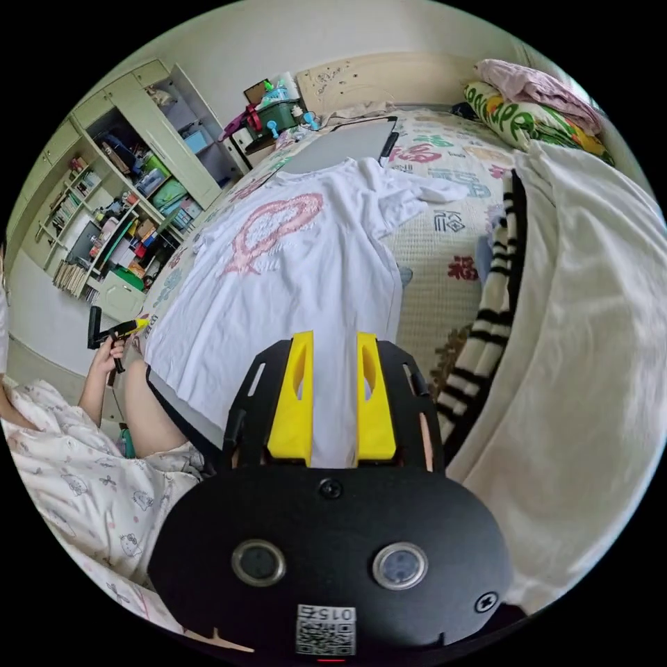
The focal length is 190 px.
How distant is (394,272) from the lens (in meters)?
0.482

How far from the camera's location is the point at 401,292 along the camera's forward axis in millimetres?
460
